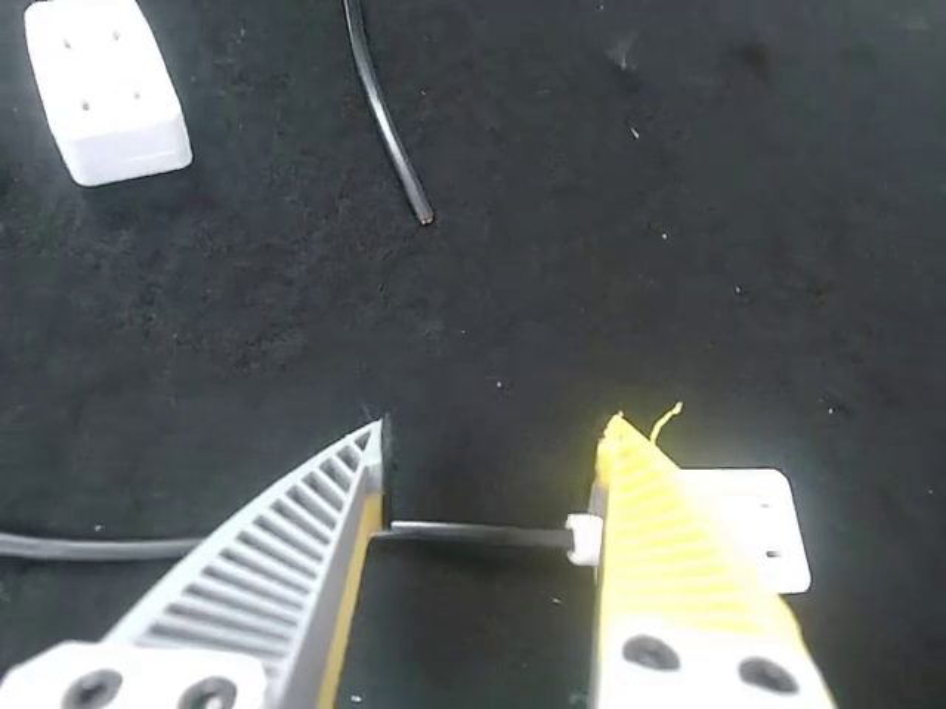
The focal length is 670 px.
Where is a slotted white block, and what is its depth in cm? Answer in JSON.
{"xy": [107, 89], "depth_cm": 16.7}
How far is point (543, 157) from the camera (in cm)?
22.1
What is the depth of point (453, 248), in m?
0.199
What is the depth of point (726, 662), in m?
0.073
